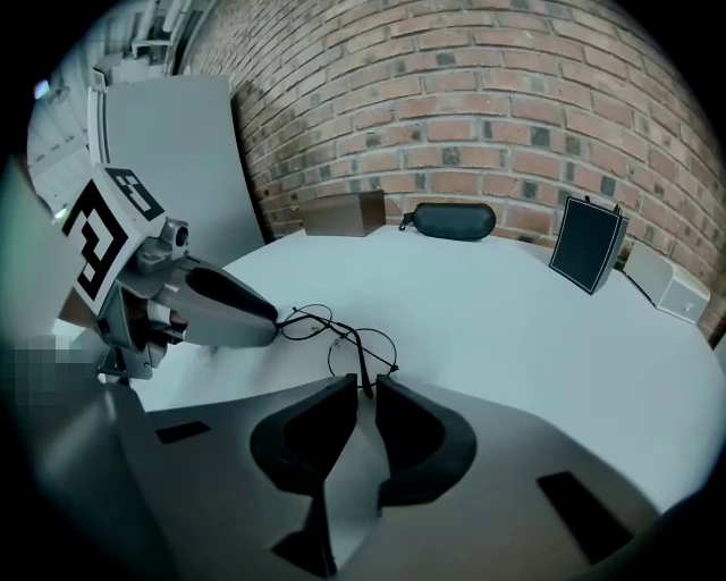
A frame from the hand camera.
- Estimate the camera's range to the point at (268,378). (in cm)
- 13.3 centimeters
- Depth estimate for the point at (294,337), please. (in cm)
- 16.8 centimeters
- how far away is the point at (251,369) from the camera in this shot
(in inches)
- 5.6 inches
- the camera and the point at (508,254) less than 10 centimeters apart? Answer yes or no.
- no
